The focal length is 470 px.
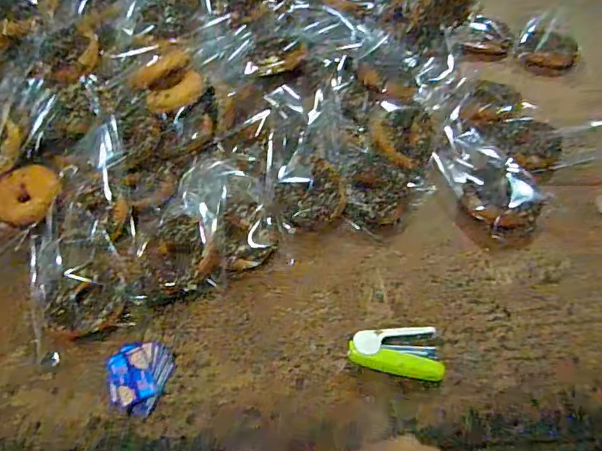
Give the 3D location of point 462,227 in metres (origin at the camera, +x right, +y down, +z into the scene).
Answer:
(0.193, 0.003, 0.580)

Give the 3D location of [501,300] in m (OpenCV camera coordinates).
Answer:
(0.214, 0.080, 0.517)

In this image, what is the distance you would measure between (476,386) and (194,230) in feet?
1.075

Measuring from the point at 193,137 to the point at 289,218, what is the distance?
0.177 meters

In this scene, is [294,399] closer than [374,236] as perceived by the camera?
Yes

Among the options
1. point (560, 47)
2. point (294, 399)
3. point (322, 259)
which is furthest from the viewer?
point (560, 47)

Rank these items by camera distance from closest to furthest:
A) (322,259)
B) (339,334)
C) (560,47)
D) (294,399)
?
(294,399) → (339,334) → (322,259) → (560,47)

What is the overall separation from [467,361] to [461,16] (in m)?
0.611

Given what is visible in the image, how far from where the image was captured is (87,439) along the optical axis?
1.337 ft

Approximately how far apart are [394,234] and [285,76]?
0.266 m

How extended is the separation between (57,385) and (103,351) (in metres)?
0.052

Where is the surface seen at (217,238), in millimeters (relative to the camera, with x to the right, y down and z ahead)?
(-93, 15, 522)

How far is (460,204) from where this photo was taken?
59.9cm

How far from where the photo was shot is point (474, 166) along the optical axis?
0.632m

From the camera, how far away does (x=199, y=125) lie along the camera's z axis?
0.629 m

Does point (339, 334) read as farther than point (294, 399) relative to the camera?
Yes

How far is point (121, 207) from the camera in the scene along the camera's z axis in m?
0.559

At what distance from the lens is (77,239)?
1.721 feet

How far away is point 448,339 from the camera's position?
18.93 inches

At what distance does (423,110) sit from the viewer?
25.29 inches

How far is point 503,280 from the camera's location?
21.14 inches

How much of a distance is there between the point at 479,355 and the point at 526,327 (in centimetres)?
6.2

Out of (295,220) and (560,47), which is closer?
(295,220)
